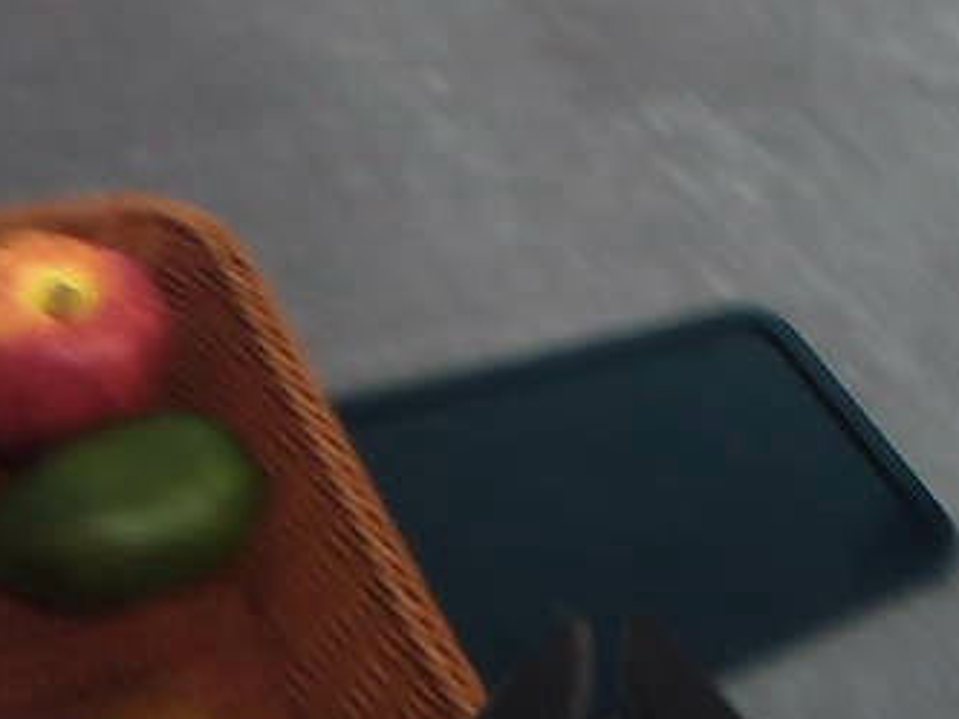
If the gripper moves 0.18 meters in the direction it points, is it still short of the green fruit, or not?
Yes.

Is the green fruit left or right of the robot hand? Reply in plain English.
Left, judging by the image.

